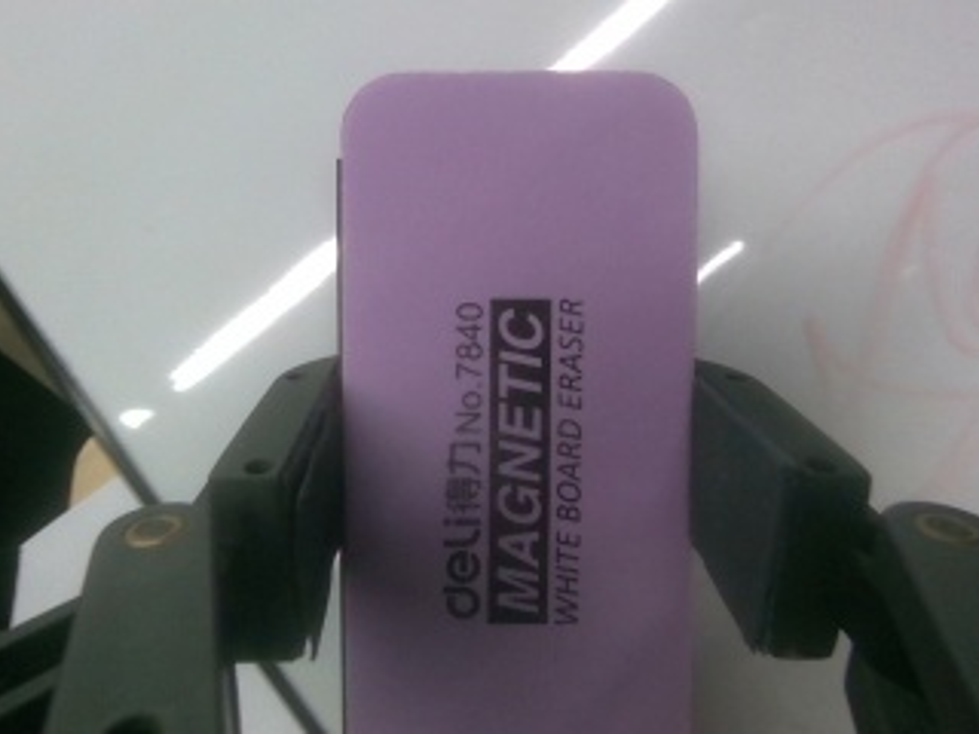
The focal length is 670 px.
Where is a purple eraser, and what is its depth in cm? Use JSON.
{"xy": [515, 267], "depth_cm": 8.5}
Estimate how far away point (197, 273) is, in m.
0.122
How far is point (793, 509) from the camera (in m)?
0.066
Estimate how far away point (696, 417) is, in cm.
8.5
